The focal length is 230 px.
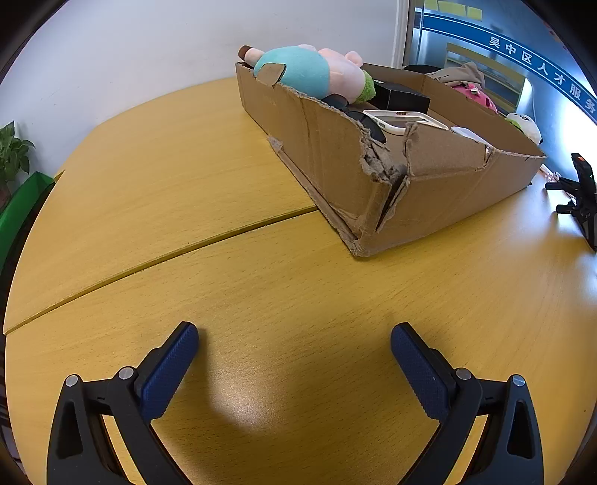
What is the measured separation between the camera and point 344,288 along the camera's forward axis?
0.475 feet

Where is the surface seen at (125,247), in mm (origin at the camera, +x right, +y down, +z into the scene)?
(-134, -7, 144)

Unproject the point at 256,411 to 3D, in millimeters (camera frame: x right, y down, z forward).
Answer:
(-21, 81, 99)

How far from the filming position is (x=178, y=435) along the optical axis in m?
0.085

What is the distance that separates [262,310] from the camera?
0.439ft

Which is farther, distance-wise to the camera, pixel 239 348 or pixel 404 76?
pixel 404 76

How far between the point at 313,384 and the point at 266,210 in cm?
12.7

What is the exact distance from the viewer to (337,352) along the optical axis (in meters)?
0.121

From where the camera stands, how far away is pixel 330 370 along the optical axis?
11.5 cm

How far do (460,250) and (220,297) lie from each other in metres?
0.198

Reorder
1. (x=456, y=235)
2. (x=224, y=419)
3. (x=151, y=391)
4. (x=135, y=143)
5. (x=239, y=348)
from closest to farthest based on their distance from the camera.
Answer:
(x=151, y=391)
(x=224, y=419)
(x=239, y=348)
(x=456, y=235)
(x=135, y=143)

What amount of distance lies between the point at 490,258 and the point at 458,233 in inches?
1.72

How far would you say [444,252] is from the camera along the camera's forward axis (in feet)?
0.533

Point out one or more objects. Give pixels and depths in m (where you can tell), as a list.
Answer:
- stand (582, 193)
- black box (401, 97): 0.289 m
- teal-and-pink plush (309, 70)
- torn cardboard box (336, 156)
- white tray (395, 120)

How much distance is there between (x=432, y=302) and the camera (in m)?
0.138

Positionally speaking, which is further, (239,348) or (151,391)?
(239,348)

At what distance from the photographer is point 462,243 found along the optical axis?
0.554 feet

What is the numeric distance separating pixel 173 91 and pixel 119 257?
781mm
